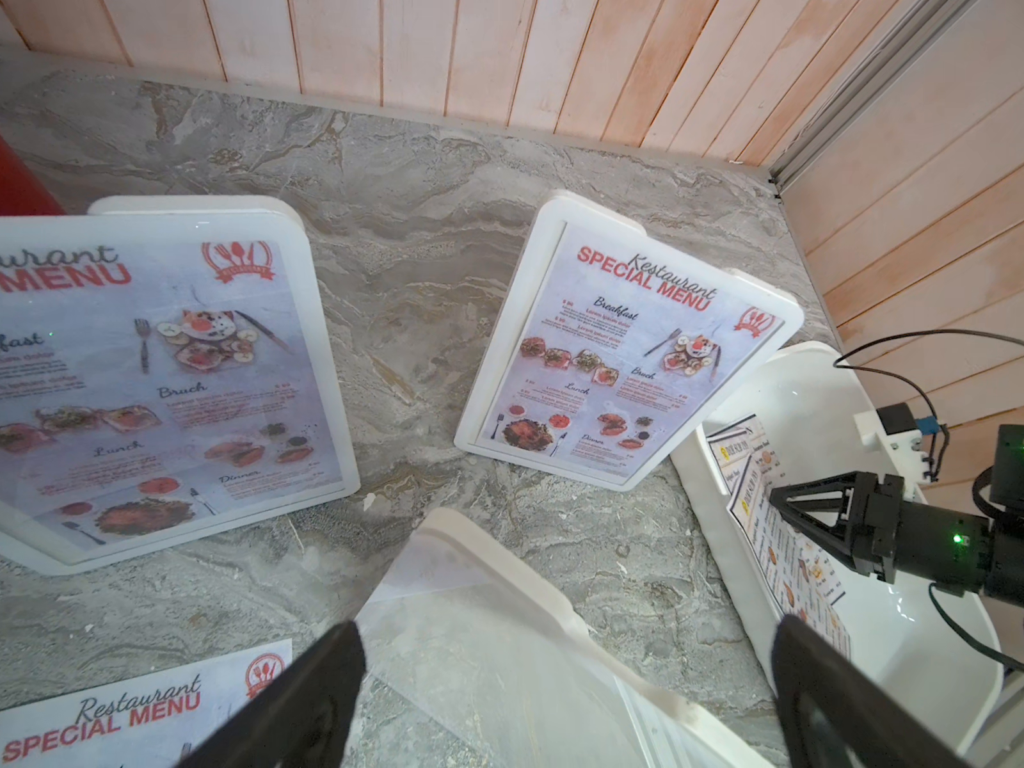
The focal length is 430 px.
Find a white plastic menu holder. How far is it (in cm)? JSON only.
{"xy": [629, 334], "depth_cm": 26.3}
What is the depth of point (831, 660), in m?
0.077
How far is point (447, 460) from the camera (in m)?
0.351
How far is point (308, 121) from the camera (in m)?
0.409
